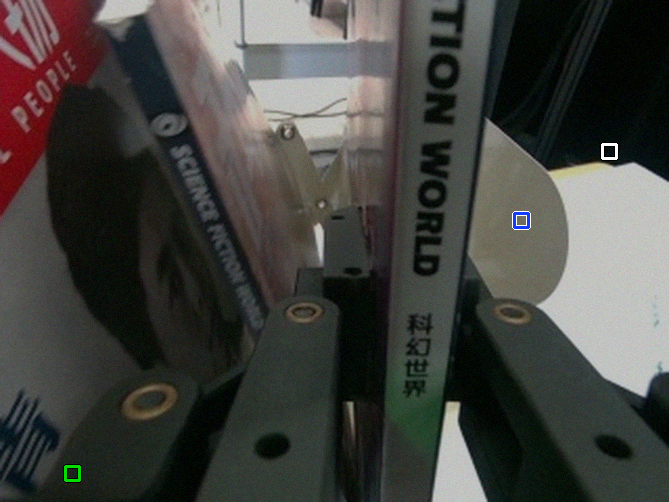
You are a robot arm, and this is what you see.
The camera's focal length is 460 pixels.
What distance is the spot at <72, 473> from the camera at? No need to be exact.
About 49 mm.
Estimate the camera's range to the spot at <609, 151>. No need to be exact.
About 1501 mm.
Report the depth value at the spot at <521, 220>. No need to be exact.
About 234 mm.
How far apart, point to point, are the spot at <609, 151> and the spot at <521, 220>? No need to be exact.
About 1554 mm.
